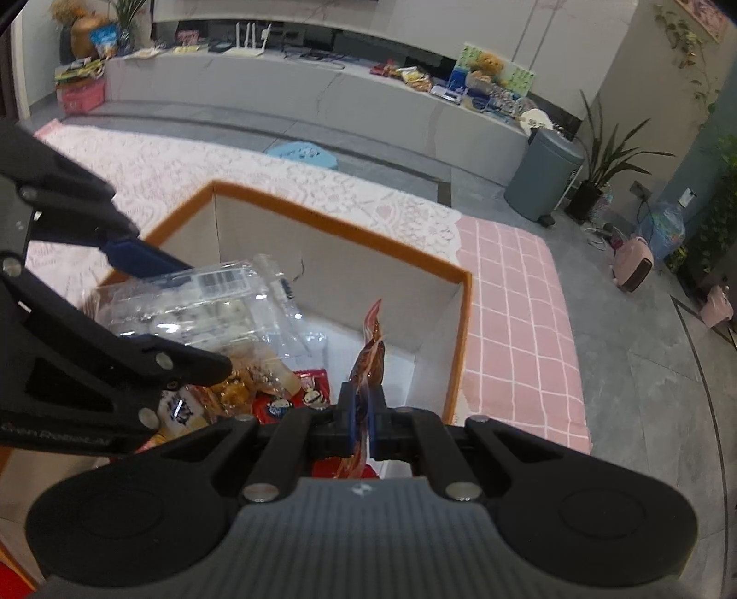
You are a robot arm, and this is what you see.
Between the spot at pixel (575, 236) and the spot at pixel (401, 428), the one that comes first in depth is the spot at pixel (401, 428).
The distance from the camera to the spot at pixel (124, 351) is 0.1 m.
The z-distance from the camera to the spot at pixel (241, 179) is 0.4 m.
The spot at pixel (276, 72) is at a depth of 1.3 m.
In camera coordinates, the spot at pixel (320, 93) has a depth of 1.4 m.
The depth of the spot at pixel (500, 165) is 1.4 m.
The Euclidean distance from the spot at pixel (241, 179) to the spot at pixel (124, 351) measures 0.4 m.
